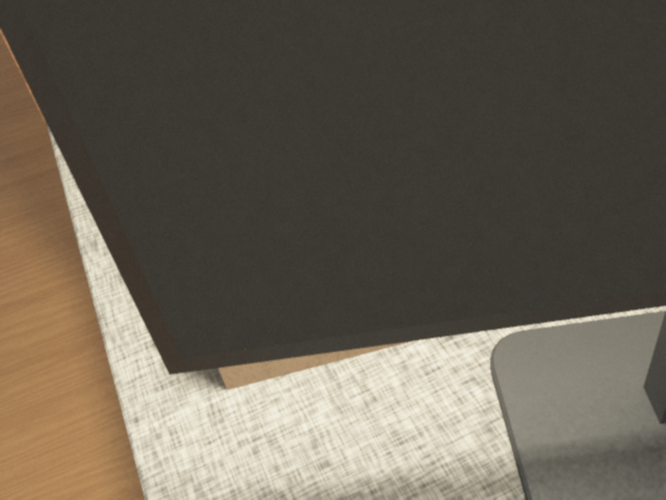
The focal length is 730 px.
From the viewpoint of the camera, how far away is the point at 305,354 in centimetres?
32.5

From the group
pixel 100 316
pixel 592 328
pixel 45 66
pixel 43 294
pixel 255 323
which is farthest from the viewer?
pixel 43 294

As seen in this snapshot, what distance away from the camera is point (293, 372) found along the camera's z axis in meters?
0.477

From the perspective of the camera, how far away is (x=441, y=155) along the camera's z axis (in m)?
0.252

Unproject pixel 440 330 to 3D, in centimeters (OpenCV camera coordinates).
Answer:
(4.7, 3.5, 32.0)

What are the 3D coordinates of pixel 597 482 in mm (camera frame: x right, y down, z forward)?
(141, 124, 388)

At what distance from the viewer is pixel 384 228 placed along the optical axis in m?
0.274

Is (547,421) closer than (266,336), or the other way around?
(266,336)

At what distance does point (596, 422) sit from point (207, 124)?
29.4 centimetres

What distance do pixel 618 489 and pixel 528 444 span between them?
51 millimetres

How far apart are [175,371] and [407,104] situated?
0.166 metres

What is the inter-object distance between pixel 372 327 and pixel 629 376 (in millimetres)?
201

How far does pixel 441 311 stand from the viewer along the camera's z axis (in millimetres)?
311

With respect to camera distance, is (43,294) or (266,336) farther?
(43,294)

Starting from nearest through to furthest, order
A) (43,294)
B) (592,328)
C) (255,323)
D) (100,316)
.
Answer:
(255,323)
(592,328)
(100,316)
(43,294)

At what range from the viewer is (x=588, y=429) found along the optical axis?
410 mm

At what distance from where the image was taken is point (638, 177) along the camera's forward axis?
0.266m

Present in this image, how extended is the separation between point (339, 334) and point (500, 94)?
129 millimetres

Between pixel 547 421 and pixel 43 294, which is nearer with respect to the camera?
pixel 547 421

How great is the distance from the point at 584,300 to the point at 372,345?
9.4 cm

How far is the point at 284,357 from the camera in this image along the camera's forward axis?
32.6 centimetres

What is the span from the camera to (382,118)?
0.787ft

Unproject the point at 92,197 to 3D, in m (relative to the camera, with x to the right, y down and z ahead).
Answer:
(-0.084, -0.018, 0.255)
